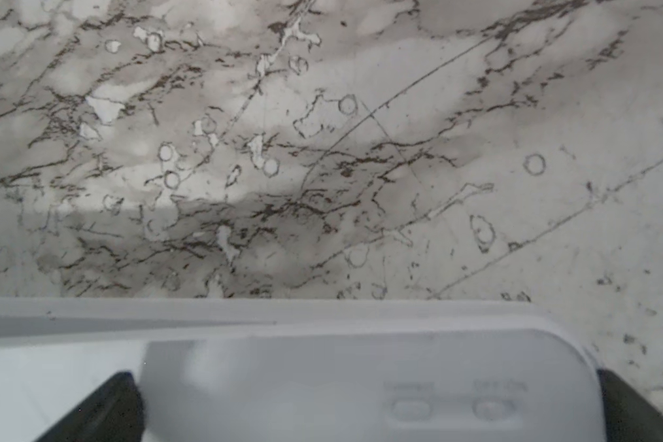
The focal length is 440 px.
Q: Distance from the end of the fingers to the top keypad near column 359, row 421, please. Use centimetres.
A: It's 1.1 centimetres.
